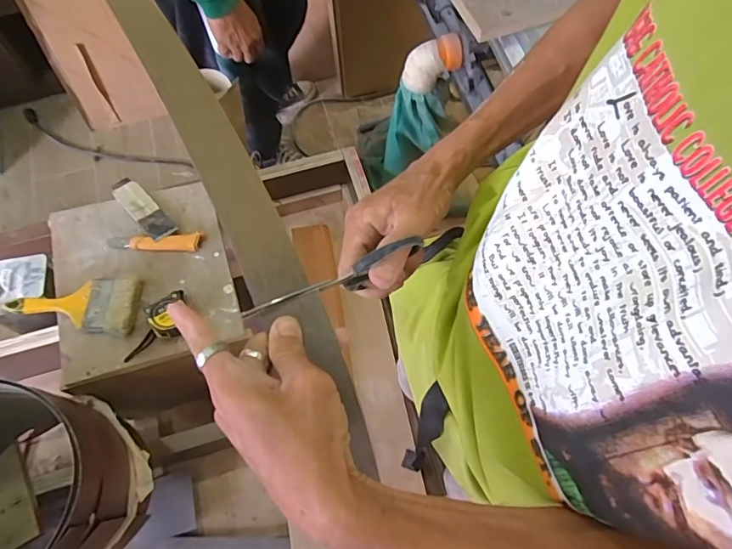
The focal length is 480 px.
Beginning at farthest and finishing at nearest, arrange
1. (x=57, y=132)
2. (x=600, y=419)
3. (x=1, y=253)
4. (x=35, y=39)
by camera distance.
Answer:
(x=57, y=132) → (x=35, y=39) → (x=1, y=253) → (x=600, y=419)

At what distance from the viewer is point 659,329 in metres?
0.20

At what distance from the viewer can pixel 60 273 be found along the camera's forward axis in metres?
0.88

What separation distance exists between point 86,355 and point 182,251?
0.24 meters

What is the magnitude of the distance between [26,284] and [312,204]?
0.68 m

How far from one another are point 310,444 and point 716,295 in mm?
192

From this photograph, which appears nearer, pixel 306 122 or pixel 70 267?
pixel 70 267

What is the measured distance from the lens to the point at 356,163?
3.966 ft

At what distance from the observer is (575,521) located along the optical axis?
0.906 ft

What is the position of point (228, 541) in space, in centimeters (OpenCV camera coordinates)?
(-28.4, 54.9, 98.8)

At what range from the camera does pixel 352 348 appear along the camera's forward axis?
0.99m

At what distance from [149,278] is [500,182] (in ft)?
2.32

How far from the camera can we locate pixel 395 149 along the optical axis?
1.18 metres

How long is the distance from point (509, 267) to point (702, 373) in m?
0.13

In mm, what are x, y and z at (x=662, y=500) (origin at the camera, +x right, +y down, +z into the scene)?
(130, 99, 211)

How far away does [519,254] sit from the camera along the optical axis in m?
0.30

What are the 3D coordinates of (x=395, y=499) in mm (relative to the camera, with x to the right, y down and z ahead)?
(16, 123, 264)

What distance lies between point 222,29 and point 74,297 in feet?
1.81

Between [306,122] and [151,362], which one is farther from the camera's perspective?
[306,122]

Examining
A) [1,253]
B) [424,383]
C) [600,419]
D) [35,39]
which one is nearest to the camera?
[600,419]

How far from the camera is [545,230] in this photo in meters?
0.28

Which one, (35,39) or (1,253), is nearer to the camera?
(1,253)

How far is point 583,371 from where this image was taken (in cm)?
25.0
